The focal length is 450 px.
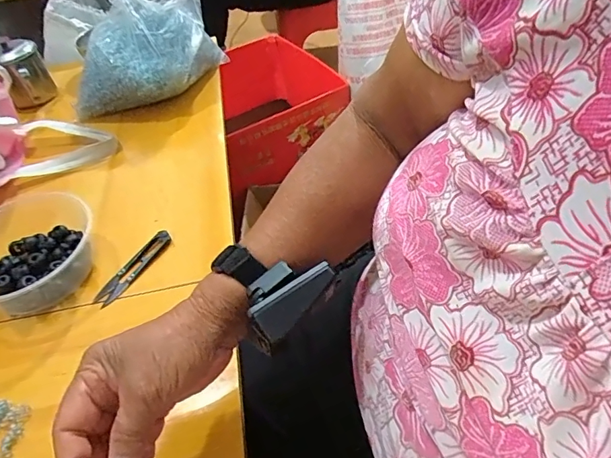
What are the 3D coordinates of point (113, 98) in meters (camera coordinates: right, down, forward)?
(-0.289, -0.197, 0.659)

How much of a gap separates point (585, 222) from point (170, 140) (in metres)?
0.596

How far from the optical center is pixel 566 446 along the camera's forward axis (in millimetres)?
172

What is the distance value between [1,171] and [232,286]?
495 millimetres

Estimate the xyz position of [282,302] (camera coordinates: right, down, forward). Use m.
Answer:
(-0.015, 0.049, 0.296)

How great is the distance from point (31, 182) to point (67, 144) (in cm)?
9.5

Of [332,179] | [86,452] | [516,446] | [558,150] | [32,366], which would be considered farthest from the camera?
[32,366]

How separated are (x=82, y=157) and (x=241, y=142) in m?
0.354

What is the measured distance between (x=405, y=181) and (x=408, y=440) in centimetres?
16.2

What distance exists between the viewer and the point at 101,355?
29.0 cm

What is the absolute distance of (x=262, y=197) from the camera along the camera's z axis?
3.192 feet

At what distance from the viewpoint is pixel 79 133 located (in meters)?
0.640

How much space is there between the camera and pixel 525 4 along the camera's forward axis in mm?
176

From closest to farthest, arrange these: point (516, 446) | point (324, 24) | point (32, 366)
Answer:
point (516, 446)
point (32, 366)
point (324, 24)

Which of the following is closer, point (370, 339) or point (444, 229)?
point (444, 229)

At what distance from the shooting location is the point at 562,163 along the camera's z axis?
16.6 cm

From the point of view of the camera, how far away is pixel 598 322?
6.18 inches

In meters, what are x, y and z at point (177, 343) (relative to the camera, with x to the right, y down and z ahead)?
(-0.082, 0.074, 0.289)

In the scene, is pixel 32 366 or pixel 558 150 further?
pixel 32 366

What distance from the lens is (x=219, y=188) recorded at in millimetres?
743

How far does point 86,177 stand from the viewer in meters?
0.611

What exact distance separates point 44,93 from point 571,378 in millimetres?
830

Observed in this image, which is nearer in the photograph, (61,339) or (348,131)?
(348,131)
